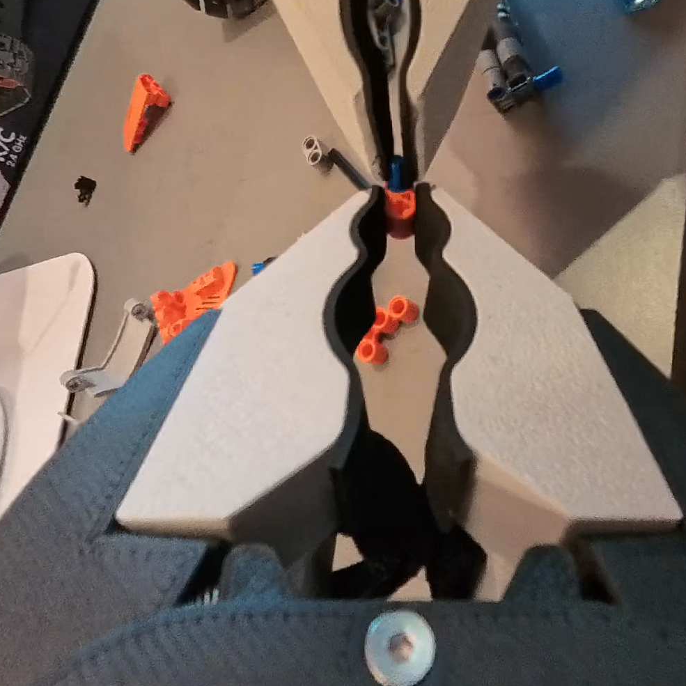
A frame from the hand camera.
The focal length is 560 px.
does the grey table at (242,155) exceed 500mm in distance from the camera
no

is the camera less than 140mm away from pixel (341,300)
yes

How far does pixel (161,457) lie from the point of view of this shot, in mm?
approximately 76mm

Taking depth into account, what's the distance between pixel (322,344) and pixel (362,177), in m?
approximately 0.138m

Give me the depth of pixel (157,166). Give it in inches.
approximately 12.0in

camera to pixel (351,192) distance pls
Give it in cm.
approximately 21.6cm

